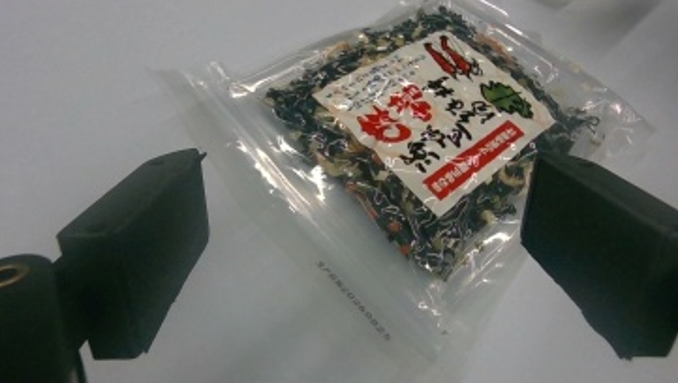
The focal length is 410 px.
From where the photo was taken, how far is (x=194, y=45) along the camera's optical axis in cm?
25.2

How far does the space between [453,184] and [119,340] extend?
6.76 inches

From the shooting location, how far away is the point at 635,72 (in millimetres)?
324

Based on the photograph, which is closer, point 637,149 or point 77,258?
point 77,258

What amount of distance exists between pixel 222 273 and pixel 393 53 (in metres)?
0.17

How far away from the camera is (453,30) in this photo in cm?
28.7

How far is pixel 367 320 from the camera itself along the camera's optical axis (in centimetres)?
18.2

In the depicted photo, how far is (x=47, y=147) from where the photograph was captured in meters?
0.20

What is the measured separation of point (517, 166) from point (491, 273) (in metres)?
0.06

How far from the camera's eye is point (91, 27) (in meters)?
0.25

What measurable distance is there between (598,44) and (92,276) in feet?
1.30

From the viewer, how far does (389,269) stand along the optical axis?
19.3cm

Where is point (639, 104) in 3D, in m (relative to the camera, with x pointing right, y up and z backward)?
(0.227, 0.066, -0.303)

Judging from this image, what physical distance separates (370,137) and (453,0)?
169 mm

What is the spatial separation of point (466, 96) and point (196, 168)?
0.637 feet

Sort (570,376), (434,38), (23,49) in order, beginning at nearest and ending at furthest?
(570,376), (23,49), (434,38)

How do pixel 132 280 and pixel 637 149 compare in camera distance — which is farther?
pixel 637 149

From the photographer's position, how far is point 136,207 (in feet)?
0.24

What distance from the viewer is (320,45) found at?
10.24 inches

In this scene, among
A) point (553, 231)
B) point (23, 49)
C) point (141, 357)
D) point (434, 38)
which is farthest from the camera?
point (434, 38)

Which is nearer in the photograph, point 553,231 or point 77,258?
point 77,258

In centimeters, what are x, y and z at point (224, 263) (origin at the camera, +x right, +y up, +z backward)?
(-5.2, -3.3, -18.5)

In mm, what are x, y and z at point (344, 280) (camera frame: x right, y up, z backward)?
(3, -41, -190)
